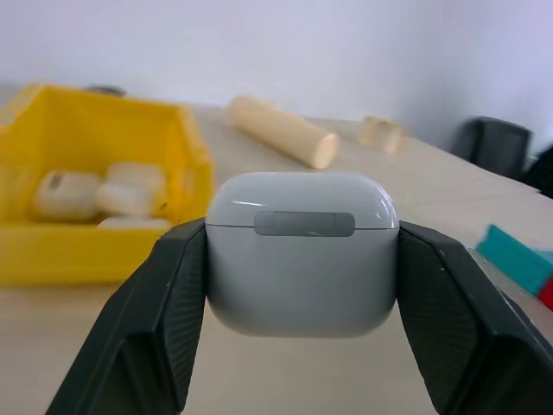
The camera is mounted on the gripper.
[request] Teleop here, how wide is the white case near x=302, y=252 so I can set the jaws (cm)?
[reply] I'd put it at 4.8 cm.
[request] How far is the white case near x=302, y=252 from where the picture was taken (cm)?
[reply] Estimated at 8.5 cm.
